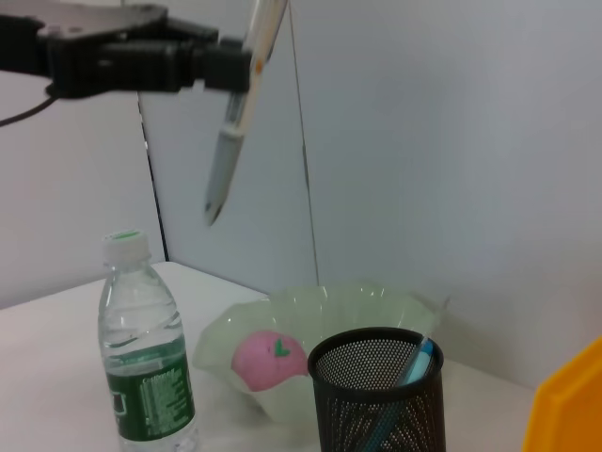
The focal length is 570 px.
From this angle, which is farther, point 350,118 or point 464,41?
point 350,118

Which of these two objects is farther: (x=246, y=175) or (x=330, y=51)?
(x=246, y=175)

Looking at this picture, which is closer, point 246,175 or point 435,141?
point 435,141

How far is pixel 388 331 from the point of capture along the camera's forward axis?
1.270 ft

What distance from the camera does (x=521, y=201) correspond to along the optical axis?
45.8 centimetres

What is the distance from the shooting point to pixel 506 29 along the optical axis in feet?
1.418

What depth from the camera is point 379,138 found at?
0.554m

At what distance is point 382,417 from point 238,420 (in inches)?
8.17

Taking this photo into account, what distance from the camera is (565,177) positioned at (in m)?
0.428

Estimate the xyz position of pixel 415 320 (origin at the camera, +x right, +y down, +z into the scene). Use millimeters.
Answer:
(102, 88, 541)

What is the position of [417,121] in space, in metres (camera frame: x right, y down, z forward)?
(0.099, -0.096, 0.516)

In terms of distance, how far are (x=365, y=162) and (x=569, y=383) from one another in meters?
0.335

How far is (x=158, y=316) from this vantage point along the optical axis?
0.412 meters

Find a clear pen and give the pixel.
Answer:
(233, 122)

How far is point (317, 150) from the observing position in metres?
0.627

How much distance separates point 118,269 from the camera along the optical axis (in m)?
0.406

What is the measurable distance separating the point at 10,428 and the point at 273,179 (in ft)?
1.243

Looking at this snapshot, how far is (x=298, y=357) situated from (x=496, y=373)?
18.2 cm
